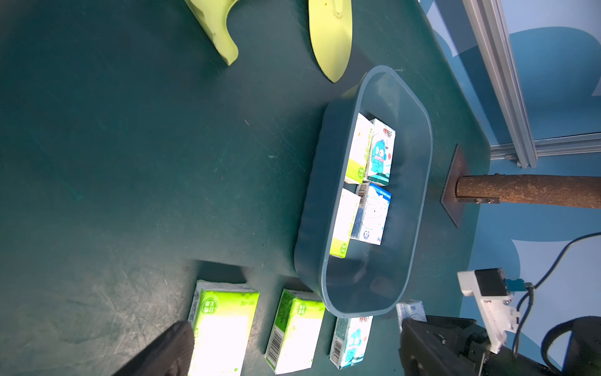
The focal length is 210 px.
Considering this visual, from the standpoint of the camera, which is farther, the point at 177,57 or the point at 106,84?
the point at 177,57

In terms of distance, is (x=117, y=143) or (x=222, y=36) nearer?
(x=117, y=143)

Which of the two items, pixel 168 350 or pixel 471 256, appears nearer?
pixel 168 350

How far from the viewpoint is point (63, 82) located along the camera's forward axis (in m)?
0.127

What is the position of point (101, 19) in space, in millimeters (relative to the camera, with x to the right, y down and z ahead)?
(-124, -107, 134)

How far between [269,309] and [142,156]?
0.180 metres

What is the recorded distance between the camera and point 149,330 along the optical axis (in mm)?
164

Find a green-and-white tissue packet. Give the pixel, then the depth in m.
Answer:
(292, 328), 0.217 m

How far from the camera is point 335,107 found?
0.215 m

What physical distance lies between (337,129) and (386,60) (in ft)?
0.611

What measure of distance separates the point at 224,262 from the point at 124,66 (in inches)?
6.15

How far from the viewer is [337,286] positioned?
0.271 metres

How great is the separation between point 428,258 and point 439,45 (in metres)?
0.392

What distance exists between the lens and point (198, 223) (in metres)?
0.178

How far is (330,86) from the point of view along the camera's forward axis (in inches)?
9.75

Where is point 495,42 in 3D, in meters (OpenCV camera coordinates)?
(0.323, -0.240, 0.343)

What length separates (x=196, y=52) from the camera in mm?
165

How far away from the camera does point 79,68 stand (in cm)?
13.0
